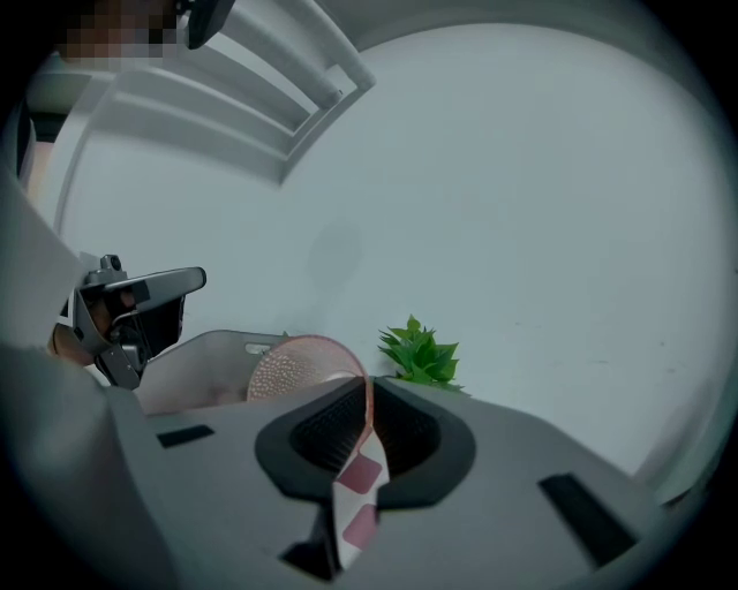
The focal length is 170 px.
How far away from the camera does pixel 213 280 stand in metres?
0.564

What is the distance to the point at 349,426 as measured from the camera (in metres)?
0.086

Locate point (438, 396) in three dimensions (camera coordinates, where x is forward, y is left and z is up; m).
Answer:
(0.076, -0.034, -0.052)

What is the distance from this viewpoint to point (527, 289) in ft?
1.067

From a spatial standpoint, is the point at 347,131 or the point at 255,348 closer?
the point at 255,348

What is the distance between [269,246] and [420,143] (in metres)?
0.762

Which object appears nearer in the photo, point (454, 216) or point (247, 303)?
point (454, 216)

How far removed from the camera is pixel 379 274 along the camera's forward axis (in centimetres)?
50.8

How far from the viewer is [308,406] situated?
6.7cm

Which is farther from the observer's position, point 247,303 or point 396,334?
point 247,303

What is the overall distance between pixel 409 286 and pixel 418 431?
420 millimetres

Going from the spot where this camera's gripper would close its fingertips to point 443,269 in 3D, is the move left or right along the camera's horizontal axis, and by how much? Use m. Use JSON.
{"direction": "right", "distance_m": 0.193}

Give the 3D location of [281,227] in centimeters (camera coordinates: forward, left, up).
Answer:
(73.0, 41.2, 30.6)

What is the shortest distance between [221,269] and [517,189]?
102.7 cm

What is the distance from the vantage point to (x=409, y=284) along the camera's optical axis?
1.528 ft

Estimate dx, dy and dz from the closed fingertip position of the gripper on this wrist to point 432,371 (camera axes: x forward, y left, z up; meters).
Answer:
(0.232, -0.140, -0.114)

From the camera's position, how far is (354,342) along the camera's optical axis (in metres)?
0.567

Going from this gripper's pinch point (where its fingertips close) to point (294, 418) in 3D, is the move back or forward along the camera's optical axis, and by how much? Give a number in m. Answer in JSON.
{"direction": "back", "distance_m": 0.050}

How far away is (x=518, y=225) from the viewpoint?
324 mm

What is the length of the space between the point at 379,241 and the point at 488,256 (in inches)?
11.63

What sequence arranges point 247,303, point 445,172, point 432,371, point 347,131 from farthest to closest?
point 247,303, point 347,131, point 445,172, point 432,371

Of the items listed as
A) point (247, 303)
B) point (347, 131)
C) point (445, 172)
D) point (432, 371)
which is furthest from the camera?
point (247, 303)

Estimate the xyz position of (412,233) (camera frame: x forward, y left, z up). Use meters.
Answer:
(0.453, -0.114, 0.164)

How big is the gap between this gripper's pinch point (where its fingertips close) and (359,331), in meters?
0.455

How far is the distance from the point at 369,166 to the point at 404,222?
0.812 feet

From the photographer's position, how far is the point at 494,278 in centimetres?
36.3

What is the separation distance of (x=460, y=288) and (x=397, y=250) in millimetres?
198
